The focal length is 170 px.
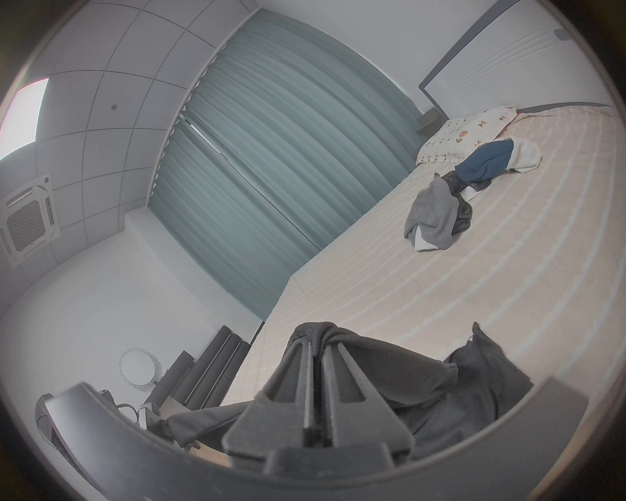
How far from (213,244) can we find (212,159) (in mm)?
1111

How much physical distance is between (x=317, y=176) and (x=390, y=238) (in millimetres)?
1122

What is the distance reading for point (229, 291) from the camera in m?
2.465

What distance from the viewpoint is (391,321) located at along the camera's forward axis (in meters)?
0.369

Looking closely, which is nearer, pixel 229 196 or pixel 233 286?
pixel 229 196

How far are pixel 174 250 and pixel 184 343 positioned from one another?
1.400m

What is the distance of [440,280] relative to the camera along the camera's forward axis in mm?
333

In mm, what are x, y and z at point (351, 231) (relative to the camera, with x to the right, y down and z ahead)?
(291, -152, 1250)

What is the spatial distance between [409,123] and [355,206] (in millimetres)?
984

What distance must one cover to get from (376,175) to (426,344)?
1.510 metres

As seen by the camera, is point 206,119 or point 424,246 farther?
point 206,119

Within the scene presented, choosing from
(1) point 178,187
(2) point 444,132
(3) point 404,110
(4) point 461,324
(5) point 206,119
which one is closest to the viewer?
(4) point 461,324

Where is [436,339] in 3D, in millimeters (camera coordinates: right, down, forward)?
(229, 163, 247)

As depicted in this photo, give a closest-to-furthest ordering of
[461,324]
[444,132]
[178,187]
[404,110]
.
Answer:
1. [461,324]
2. [444,132]
3. [404,110]
4. [178,187]

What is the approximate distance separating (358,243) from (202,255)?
7.680 feet

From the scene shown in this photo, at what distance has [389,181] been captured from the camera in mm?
1424

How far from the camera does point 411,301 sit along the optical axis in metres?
0.363

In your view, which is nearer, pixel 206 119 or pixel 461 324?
pixel 461 324

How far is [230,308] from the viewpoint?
236.7 cm

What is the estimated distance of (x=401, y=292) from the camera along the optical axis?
41.2cm

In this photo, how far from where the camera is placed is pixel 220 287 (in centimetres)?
246.3

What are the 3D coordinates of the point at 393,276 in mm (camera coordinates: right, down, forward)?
(251, 77, 490)

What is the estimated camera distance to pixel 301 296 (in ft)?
3.293
